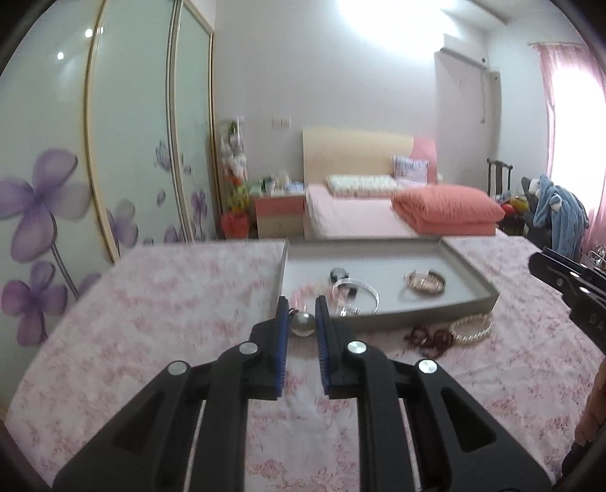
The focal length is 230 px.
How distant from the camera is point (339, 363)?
7.1cm

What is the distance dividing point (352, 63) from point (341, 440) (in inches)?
104.41

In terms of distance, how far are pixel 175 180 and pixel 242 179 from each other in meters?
0.808

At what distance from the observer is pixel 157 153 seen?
111.7cm

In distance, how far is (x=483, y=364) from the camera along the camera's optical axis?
18.9 cm

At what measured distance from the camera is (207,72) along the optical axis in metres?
1.638

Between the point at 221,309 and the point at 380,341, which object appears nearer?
the point at 380,341

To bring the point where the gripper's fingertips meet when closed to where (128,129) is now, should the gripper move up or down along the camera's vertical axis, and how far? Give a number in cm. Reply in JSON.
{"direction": "up", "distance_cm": 61.3}

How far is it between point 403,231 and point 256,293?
1197 mm

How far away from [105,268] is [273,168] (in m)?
1.857

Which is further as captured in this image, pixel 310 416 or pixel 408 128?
pixel 408 128

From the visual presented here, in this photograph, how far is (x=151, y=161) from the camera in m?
1.065

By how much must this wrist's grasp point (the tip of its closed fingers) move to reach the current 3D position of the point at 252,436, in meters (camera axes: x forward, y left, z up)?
(0.020, 0.044, -0.132)

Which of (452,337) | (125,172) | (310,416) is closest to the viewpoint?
(310,416)

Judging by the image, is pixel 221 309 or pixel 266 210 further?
pixel 266 210

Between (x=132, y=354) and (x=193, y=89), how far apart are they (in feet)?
6.566

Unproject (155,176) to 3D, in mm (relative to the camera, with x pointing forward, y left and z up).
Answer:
(1128, 864, 415)

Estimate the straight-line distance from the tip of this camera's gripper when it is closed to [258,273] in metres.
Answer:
0.276

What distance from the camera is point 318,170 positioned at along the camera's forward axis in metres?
2.197

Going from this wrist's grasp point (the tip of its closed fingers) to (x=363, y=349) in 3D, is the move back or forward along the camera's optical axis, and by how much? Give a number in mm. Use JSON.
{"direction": "back", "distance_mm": 58}

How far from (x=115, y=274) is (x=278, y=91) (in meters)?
2.198

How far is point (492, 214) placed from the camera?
1.130 meters

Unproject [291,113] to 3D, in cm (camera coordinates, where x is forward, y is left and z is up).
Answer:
(201.0, 10.5, 130.3)

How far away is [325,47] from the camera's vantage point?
5.565 ft

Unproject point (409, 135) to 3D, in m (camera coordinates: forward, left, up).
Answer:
(2.124, -1.170, 1.213)

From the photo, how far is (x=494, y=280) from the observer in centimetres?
33.4

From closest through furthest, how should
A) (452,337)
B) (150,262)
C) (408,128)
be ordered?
(452,337) → (150,262) → (408,128)
